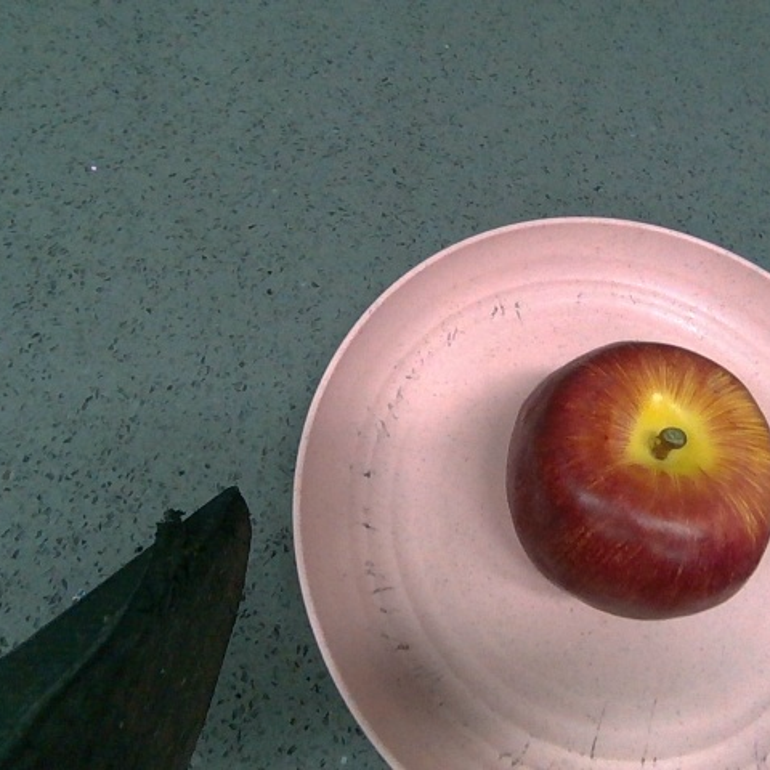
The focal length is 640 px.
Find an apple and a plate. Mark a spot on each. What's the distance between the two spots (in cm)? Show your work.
Apple: at (645, 485), depth ~ 16.2 cm
Plate: at (462, 661), depth ~ 20.4 cm
Difference in the image plane ~ 7.7 cm
Depth difference = 20.4 - 16.2 = 4.2 cm
Distance = sqrt(difference in the image plane**2 + depth difference**2) = sqrt(7.7**2 + 4.2**2) = 8.8 cm
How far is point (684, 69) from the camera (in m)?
0.363
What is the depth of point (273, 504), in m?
0.225
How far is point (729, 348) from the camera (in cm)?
26.5
